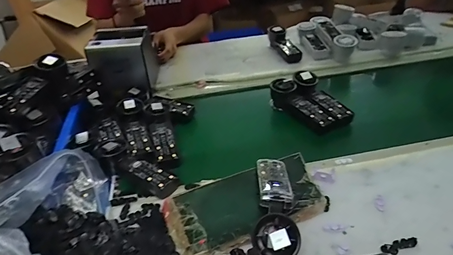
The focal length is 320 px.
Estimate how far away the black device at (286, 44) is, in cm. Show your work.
Endpoints: (270, 26), (296, 62)
Actual size ≈ 12.7 cm
Size in pixels = √((296 − 270)² + (62 − 26)²) = 44 px
Distance = focal length × actual size / size in pixels = 320 × 12.7 / 44 = 92.4 cm
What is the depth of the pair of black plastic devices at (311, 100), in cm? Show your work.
Endpoints: (280, 78), (333, 129)
Actual size ≈ 15.4 cm
Size in pixels = √((333 − 280)² + (129 − 78)²) = 74 px
Distance = focal length × actual size / size in pixels = 320 × 15.4 / 74 = 66.6 cm
